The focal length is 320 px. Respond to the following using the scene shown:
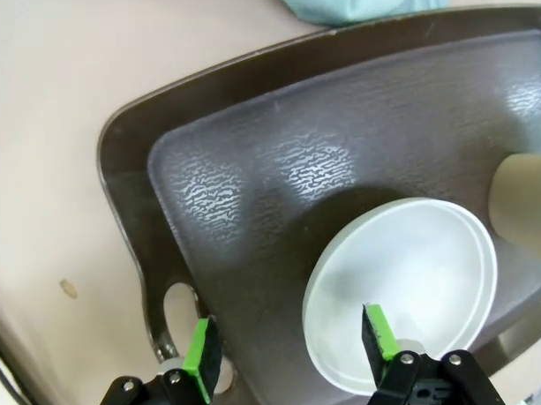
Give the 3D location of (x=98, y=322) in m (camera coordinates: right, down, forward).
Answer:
(-0.113, 0.079, 0.179)

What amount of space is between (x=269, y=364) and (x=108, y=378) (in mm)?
120

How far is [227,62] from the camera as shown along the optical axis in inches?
6.37

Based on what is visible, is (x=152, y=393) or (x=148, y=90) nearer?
(x=152, y=393)

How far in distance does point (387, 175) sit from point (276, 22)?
11.7 centimetres

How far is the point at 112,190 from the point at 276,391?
185mm

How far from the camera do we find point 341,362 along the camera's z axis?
15.9 cm

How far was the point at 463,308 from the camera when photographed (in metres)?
0.168

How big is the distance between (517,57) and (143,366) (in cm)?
38.7

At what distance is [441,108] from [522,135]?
9.6cm

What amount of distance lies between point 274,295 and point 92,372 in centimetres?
14.7

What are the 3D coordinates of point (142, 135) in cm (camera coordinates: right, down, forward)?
(-7.0, -3.7, 16.3)

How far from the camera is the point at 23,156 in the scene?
15.0 cm

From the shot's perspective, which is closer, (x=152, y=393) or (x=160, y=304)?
(x=152, y=393)

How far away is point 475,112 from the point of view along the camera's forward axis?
7.76 inches

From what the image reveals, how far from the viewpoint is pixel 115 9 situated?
148mm

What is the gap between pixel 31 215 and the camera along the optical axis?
0.517ft

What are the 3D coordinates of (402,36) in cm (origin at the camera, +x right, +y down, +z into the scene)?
(8.6, -10.7, 17.6)

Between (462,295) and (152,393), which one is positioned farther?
(462,295)

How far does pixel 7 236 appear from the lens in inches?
6.10

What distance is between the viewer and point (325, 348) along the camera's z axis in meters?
0.159
